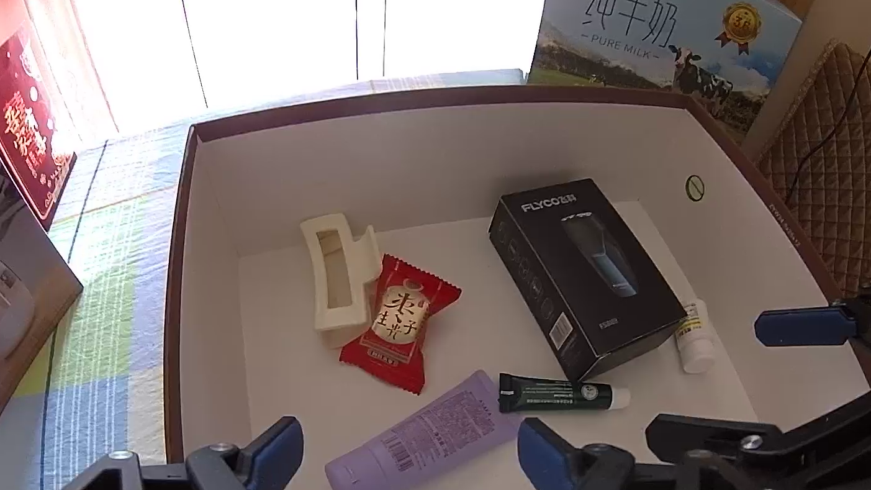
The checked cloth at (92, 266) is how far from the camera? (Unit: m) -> The checked cloth at (92, 266) sits about 0.303 m away.
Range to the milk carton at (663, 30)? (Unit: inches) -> Around 13.2 in.
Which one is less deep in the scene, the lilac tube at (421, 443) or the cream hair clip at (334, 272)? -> The lilac tube is nearer.
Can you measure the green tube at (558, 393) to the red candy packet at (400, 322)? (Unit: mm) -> They're about 102 mm apart.
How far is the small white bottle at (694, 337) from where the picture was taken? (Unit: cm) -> Maybe 27.3 cm.
